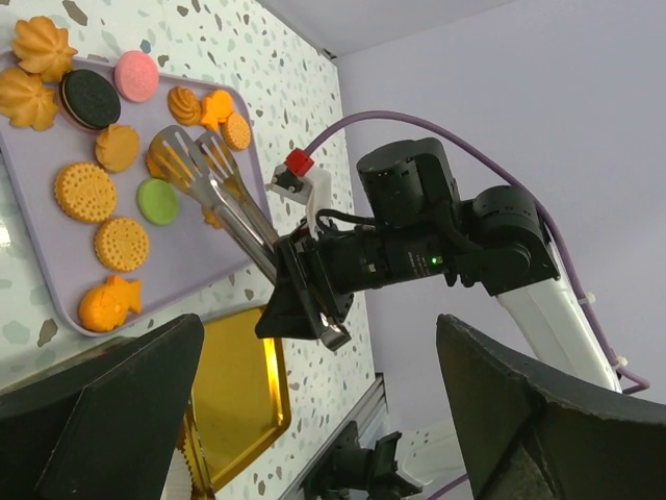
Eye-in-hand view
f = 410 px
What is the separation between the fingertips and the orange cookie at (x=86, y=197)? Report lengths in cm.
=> 26.5
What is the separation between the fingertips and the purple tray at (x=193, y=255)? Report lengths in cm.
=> 32.3
